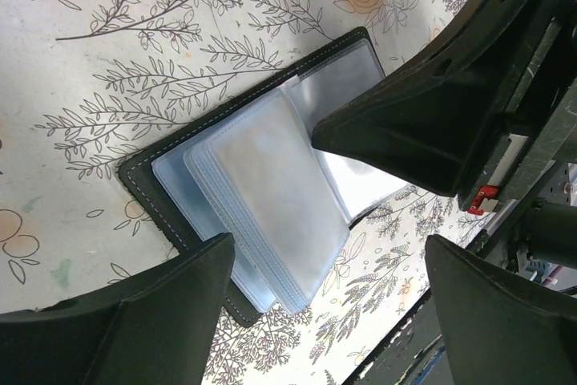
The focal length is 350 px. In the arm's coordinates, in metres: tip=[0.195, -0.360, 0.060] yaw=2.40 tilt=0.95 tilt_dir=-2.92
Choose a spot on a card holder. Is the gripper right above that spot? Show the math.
Card holder: at (154, 176)
Where the gripper would land: (290, 226)
Offset right in the image ~ -0.058 m
Offset up in the image ~ 0.026 m
Image right, in the arm's axes = (cos(yaw), sin(yaw)) = (cos(2.40), sin(2.40)) = (-0.737, 0.675)
Image up, in the arm's axes = (-sin(yaw), cos(yaw)) = (-0.675, -0.737)
Move = offset right * image right + offset up * image up = -0.058 * (-0.737, 0.675) + 0.026 * (-0.675, -0.737) = (0.025, -0.058) m
Goal = tip + move = (0.195, -0.360) + (0.025, -0.058) = (0.220, -0.418) m
Length of the move = sqrt(0.025**2 + (-0.058)**2) = 0.063 m
Lined up (within 0.02 m)? 0.063 >= 0.02, so no
